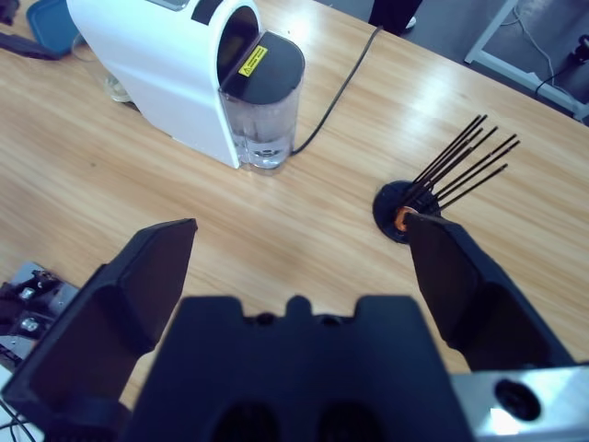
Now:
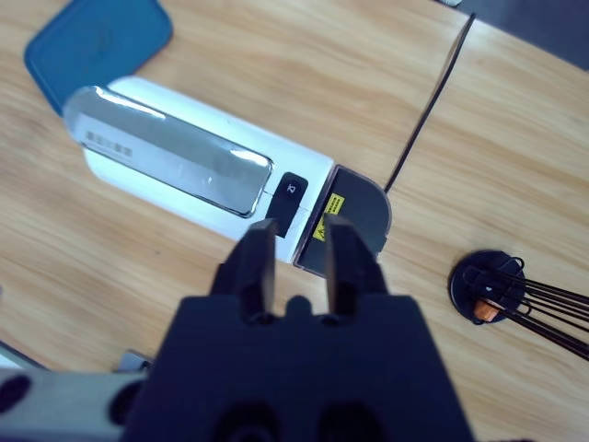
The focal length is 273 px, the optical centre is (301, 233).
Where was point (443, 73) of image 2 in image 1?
[359, 57]
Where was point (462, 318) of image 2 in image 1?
[387, 239]
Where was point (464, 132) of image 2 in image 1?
[378, 95]
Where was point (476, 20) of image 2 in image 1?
[382, 30]
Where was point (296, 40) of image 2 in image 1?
hidden
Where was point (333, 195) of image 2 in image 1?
[259, 46]
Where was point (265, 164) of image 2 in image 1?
out of view
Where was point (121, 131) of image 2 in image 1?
out of view
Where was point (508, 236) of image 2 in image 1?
[420, 172]
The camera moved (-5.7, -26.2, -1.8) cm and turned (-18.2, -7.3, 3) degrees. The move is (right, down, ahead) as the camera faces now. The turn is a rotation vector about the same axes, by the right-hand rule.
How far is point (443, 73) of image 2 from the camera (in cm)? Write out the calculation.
In image 1: (359, 57)
Lens distortion: small
Corrected for the turn = (359, 57) rotated by (18.2, 7.3, -3) degrees = (408, -123)
Disparity in y = -123 − 73 = -196 px
Pixels from centre = -123 − 233 = -356 px
Depth = (focal length × move down − pixels from centre × move ahead) ÷ disparity = (273 × (-26.2) − (-356) × (-1.8)) ÷ (-196) = (-7152.6 − 640.8) ÷ (-196) = -7793.4 ÷ (-196) = 39.8 cm
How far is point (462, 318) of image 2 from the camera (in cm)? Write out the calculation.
In image 1: (387, 239)
Lens distortion: small
Corrected for the turn = (387, 239) rotated by (18.2, 7.3, -3) degrees = (431, 142)
Disparity in y = 142 − 318 = -176 px
Pixels from centre = 142 − 233 = -91 px
Depth = (focal length × move down − pixels from centre × move ahead) ÷ disparity = (273 × (-26.2) − (-91) × (-1.8)) ÷ (-176) = (-7152.6 − 163.8) ÷ (-176) = -7316.4 ÷ (-176) = 41.6 cm
